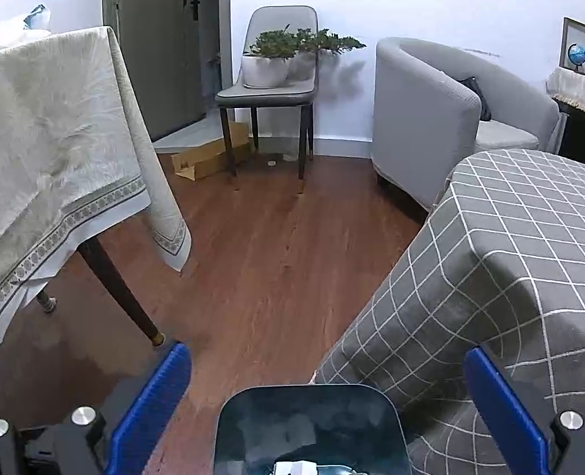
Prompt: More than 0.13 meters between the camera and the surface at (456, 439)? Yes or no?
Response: Yes.

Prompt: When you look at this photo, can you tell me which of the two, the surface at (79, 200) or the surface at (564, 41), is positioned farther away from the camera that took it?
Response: The surface at (564, 41).

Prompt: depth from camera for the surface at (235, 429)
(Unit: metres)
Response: 0.411 meters.

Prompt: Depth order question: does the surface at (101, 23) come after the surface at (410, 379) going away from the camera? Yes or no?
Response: Yes.

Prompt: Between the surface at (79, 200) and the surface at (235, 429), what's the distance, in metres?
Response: 0.371 meters.

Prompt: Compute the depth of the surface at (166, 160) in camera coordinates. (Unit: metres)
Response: 1.917 meters.

